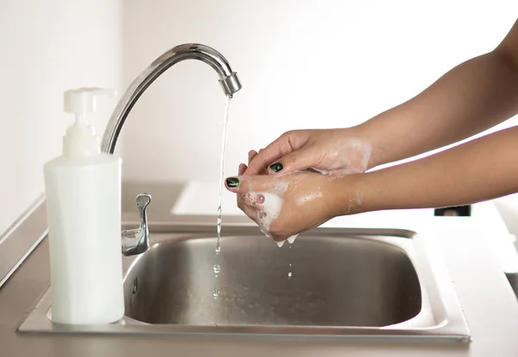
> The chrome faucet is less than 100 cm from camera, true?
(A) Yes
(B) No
B
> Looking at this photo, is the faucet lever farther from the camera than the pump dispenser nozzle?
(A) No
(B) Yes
B
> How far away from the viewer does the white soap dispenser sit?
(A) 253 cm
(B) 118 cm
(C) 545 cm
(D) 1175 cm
B
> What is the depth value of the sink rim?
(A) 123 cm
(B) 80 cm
A
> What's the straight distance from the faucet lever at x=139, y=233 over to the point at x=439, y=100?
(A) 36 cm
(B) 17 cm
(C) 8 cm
A
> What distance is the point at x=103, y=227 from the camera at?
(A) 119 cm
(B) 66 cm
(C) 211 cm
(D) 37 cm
A
